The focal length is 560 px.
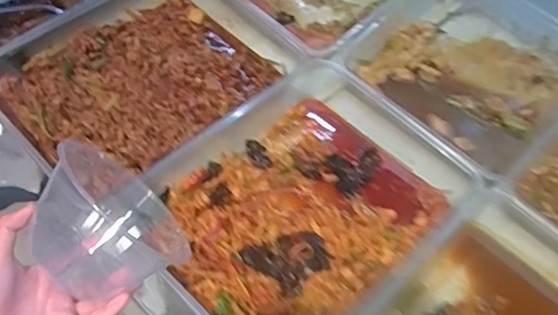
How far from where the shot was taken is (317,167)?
81.6cm

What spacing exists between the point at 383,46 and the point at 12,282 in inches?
28.82

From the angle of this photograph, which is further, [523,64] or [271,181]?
[523,64]

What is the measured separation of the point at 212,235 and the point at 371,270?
0.210m

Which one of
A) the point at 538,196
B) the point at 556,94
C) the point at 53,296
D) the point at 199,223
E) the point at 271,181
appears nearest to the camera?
the point at 53,296

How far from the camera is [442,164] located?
86.6 cm

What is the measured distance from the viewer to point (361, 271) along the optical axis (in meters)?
0.735

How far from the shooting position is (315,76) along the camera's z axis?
89.2 cm

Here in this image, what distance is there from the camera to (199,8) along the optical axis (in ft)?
3.160

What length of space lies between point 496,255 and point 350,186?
0.217 metres

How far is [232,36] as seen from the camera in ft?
3.023

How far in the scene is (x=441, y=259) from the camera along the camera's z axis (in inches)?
31.07

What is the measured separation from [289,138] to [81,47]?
1.137 ft

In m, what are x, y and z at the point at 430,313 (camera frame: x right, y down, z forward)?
(0.179, 0.191, 0.724)

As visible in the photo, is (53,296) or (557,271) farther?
(557,271)

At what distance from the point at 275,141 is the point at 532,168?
37.9 centimetres

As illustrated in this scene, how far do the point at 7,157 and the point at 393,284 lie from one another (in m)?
0.898

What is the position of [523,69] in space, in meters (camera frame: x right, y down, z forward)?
(0.398, -0.145, 1.034)

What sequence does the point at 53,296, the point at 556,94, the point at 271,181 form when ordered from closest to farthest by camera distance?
the point at 53,296
the point at 271,181
the point at 556,94

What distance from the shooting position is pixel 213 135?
29.42 inches

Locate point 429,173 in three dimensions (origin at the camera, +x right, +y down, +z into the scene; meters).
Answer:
(0.208, 0.024, 0.854)

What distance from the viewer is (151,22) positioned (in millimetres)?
918

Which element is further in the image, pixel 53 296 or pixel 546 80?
pixel 546 80
